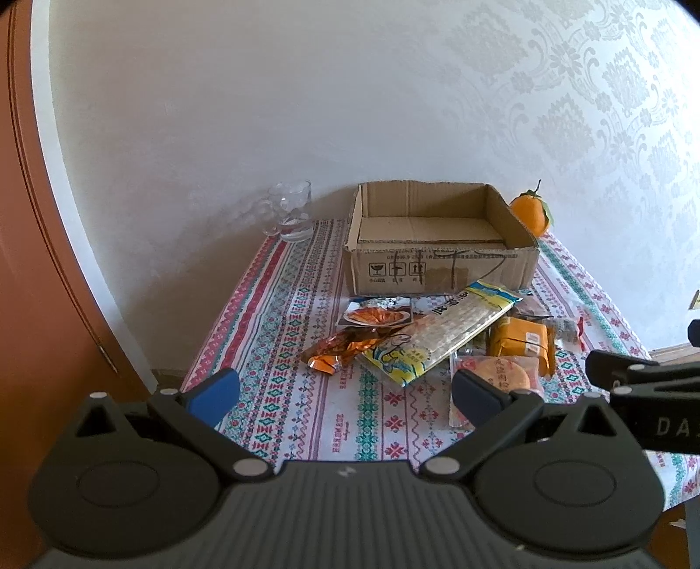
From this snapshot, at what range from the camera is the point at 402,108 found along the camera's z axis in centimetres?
49.7

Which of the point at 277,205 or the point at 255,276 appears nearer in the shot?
the point at 255,276

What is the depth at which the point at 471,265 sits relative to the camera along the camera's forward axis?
1.226 ft

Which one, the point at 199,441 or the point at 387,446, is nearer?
the point at 199,441

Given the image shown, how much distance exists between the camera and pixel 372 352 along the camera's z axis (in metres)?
0.319

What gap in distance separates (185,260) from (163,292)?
0.145 m

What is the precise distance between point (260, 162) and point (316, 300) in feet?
1.063

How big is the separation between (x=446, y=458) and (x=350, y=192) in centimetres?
58.3

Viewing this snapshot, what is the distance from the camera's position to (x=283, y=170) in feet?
1.912

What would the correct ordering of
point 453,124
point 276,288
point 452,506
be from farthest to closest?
point 453,124, point 276,288, point 452,506

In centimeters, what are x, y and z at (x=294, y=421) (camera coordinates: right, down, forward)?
(-4.5, 11.8, 27.7)

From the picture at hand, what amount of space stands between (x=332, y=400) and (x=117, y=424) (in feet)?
0.799

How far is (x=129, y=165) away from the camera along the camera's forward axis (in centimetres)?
57.9

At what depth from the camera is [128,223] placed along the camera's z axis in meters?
0.664

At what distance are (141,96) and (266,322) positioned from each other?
56.0 cm

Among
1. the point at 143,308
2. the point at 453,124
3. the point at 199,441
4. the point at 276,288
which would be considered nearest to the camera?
the point at 199,441

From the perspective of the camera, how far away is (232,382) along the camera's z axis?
12.6 cm

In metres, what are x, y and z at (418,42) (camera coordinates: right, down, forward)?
(0.128, -0.428, 0.422)

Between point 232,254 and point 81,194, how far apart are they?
19.26 inches

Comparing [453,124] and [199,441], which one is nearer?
[199,441]

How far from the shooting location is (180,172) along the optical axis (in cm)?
59.0

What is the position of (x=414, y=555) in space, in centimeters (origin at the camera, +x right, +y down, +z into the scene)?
(1.1, 4.1, 3.7)

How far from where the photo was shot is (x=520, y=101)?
1.493 feet
